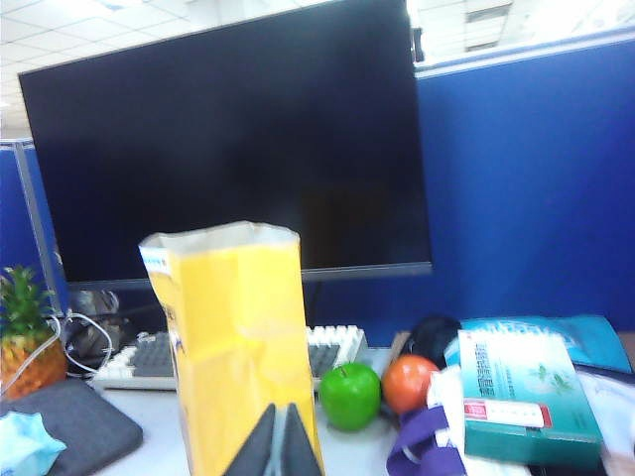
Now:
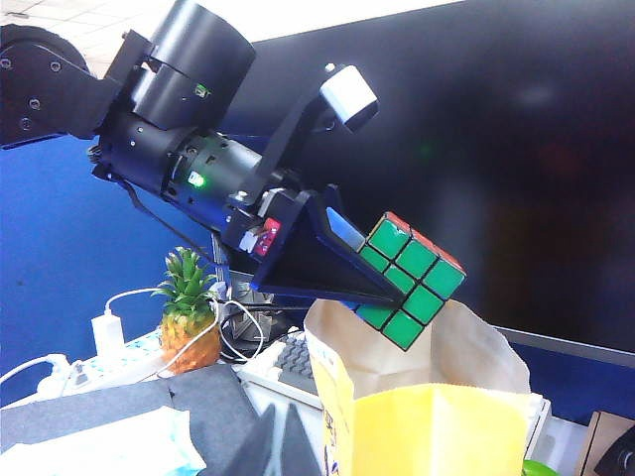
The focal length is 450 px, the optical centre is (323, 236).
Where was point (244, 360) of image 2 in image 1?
[94, 373]
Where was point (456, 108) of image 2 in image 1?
[250, 103]
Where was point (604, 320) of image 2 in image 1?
[376, 245]
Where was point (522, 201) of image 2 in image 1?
[308, 168]
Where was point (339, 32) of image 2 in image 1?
[146, 48]
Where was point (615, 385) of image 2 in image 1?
[405, 307]
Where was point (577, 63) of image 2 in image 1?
[323, 63]
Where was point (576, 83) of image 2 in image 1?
[325, 77]
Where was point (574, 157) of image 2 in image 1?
[334, 129]
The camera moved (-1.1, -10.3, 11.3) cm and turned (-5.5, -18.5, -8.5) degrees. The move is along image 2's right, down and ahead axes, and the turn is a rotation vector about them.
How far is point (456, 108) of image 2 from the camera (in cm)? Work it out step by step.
In image 1: (250, 103)
Lens distortion: small
Corrected for the turn = (250, 103) rotated by (5.5, 18.5, 8.5) degrees = (421, 54)
Shift in y = 54 - 108 = -54 px
Pixels from centre = 54 - 236 = -182 px
Depth = (focal length × move down - pixels from centre × move ahead) / shift = (450 × (-10.3) - (-182) × 11.3) / (-54) = (-4635 - (-2056.6)) / (-54) = -2578.4 / (-54) = 47.7 cm
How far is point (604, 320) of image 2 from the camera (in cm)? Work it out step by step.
In image 1: (376, 245)
Lens distortion: small
Corrected for the turn = (376, 245) rotated by (5.5, 18.5, 8.5) degrees = (536, 220)
Shift in y = 220 - 320 = -100 px
Pixels from centre = 220 - 236 = -16 px
Depth = (focal length × move down - pixels from centre × move ahead) / shift = (450 × (-10.3) - (-16) × 11.3) / (-100) = (-4635 - (-180.8)) / (-100) = -4454.2 / (-100) = 44.5 cm
